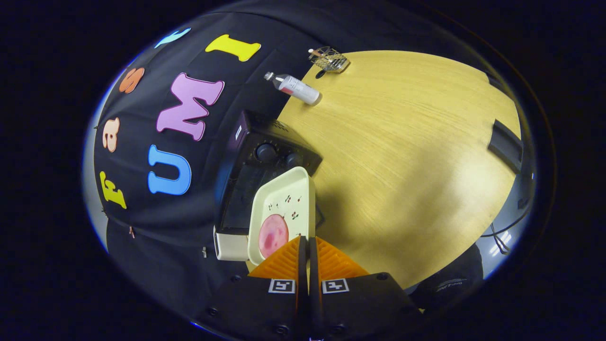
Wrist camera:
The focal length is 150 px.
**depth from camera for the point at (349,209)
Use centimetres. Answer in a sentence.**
In camera coordinates, the point at (349,209) has a depth of 29.3 centimetres.

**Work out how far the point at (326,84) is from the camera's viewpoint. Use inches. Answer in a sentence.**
The range from the camera to the point at (326,84) is 17.0 inches.

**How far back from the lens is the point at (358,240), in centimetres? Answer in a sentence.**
The range from the camera to the point at (358,240) is 25.8 centimetres.

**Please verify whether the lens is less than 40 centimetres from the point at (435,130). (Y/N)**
Y

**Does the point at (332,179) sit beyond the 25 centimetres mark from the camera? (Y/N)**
Y

